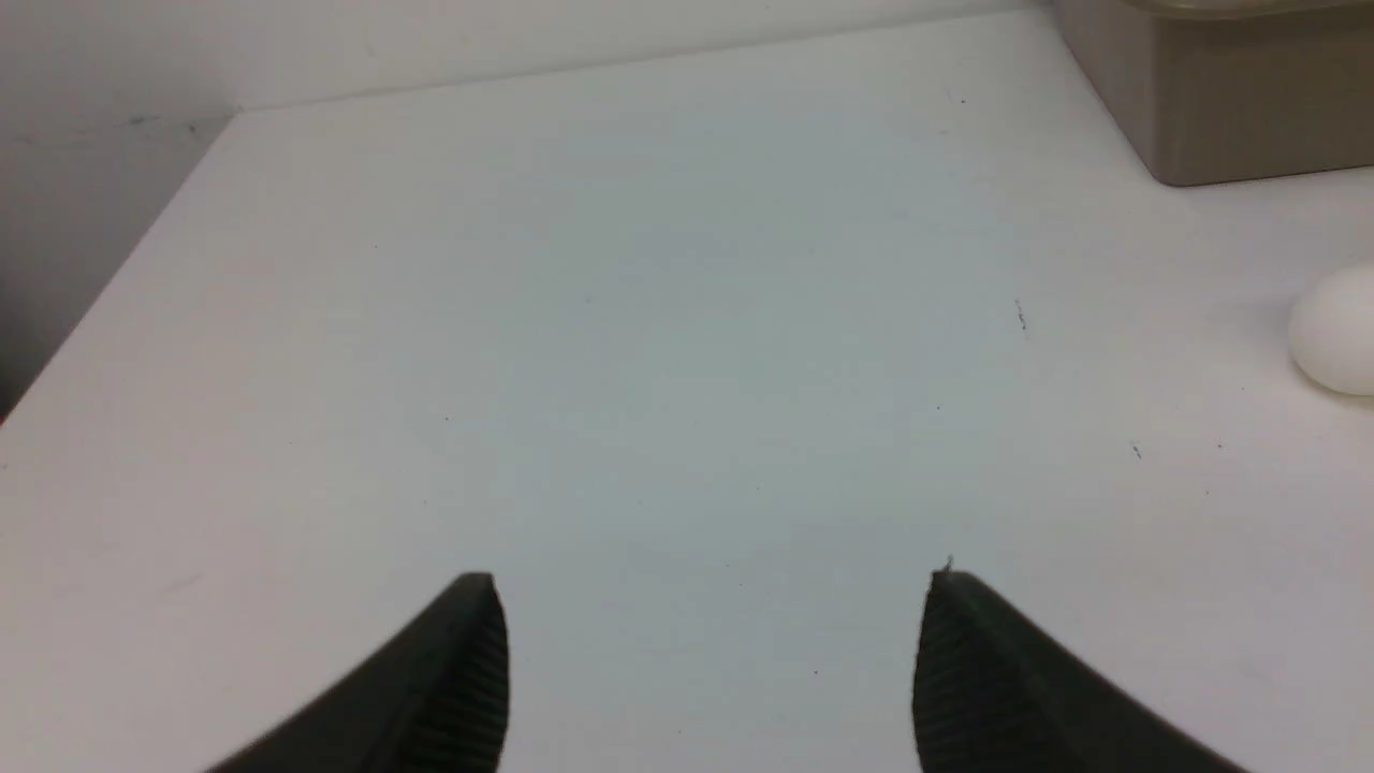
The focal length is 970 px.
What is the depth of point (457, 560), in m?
0.31
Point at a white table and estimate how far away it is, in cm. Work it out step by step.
Pixel: (644, 321)
Edge pixels: (32, 391), (1319, 391)
Span in the image = 1319 − 32 = 1287 px
Physical span ≈ 48.4 cm
Depth = focal length × physical span / span in the image = 970 × 48.4 / 1287 = 36.5 cm
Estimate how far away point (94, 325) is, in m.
0.43
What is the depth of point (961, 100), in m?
0.48
